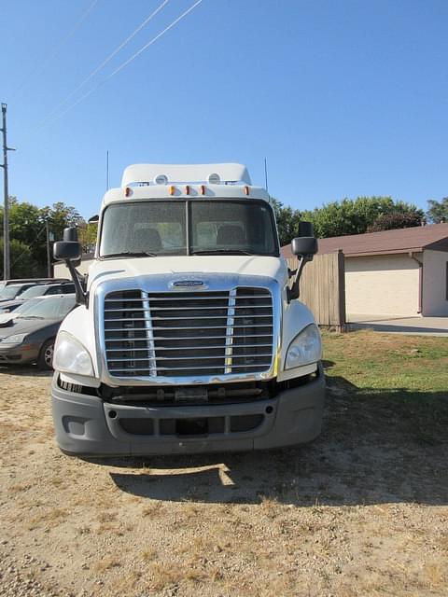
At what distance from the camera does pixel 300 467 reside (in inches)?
169

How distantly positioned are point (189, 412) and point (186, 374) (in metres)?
0.30

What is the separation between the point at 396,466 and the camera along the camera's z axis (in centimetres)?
426

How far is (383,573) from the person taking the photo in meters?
2.74

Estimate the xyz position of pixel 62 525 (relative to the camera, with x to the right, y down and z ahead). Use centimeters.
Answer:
(-114, 160, 335)

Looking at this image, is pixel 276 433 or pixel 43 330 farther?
pixel 43 330

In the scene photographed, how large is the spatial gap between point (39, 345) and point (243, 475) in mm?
5713

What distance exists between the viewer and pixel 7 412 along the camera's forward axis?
19.9 feet

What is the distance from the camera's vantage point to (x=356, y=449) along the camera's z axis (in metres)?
4.70

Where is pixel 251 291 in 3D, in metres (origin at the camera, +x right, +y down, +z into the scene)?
(0.22, -0.06, 3.81)

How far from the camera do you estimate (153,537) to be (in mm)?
3160

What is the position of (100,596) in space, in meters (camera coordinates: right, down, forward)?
(-0.67, 1.62, 2.59)

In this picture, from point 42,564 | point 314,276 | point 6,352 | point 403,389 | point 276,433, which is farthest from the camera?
point 314,276

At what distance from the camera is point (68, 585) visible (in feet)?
8.82

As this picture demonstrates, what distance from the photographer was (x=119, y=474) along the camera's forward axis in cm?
422

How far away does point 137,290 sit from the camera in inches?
146

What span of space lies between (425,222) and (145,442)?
53.8m

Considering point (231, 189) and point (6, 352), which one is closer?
point (231, 189)

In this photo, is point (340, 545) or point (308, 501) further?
point (308, 501)

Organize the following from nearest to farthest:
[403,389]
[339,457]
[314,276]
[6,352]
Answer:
1. [339,457]
2. [403,389]
3. [6,352]
4. [314,276]

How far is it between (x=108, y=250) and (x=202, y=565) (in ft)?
10.1

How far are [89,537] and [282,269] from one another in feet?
8.71

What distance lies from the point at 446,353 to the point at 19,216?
60.0 metres
